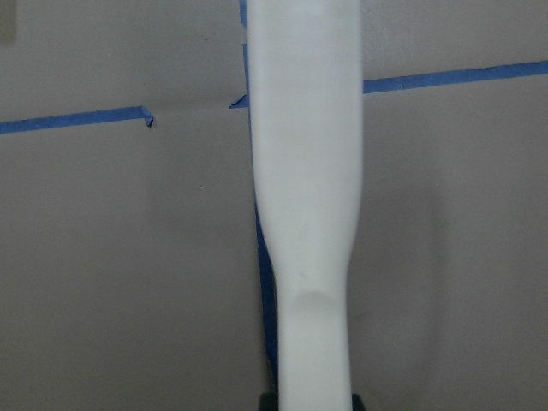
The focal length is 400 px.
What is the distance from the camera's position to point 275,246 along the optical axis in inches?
5.57

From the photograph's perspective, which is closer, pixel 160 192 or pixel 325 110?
pixel 325 110

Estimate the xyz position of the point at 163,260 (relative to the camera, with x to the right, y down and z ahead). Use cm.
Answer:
(-8.7, 4.4, 31.0)

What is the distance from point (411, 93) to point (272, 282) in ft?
0.583

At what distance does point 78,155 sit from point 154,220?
0.270 ft

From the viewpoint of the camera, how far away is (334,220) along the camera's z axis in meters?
0.139

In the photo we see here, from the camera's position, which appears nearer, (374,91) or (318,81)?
(318,81)

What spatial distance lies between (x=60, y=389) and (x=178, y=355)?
0.330 ft

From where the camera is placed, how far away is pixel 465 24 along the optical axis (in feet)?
0.978

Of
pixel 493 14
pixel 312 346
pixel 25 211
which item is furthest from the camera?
pixel 25 211

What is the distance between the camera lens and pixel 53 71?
12.71 inches

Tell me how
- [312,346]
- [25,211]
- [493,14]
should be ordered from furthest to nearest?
[25,211] > [493,14] > [312,346]

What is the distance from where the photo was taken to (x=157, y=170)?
313 mm

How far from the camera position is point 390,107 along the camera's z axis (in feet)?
0.986

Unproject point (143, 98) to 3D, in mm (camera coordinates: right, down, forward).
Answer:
(-105, -85, 316)

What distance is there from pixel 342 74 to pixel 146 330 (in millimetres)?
255

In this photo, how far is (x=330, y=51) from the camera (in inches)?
5.44

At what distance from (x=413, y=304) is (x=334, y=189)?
0.193 meters

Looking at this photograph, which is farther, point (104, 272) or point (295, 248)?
point (104, 272)

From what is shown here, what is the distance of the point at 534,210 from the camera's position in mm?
290

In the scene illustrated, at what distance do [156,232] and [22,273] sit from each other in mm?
116

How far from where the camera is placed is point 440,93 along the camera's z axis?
0.298 m

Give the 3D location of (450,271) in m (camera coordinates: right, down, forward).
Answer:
(0.130, 0.050, 0.293)
